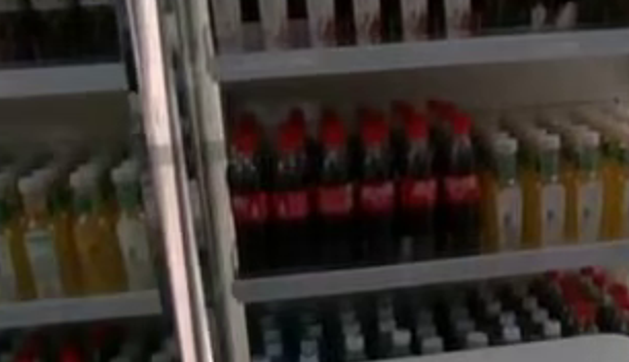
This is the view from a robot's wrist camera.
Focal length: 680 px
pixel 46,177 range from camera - 115.6 centimetres
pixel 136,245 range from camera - 112.9 centimetres
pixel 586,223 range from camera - 112.9 centimetres
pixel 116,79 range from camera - 109.2 centimetres
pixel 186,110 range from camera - 110.0 centimetres
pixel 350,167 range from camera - 114.7 centimetres
